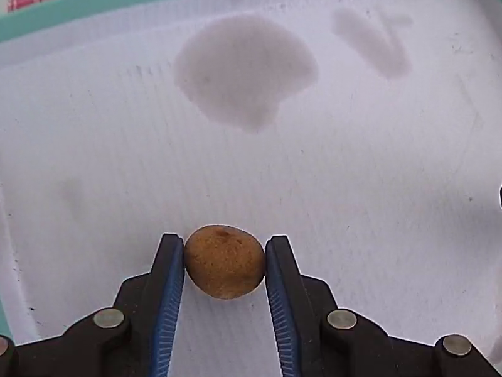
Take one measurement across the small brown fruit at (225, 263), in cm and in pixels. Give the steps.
Real size ≈ 2.4 cm
Endpoints: (225, 225), (225, 300)
Apparent size = 300 − 225 = 75 px
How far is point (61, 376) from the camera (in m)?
0.06
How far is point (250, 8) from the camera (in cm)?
16.2
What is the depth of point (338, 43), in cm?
16.7
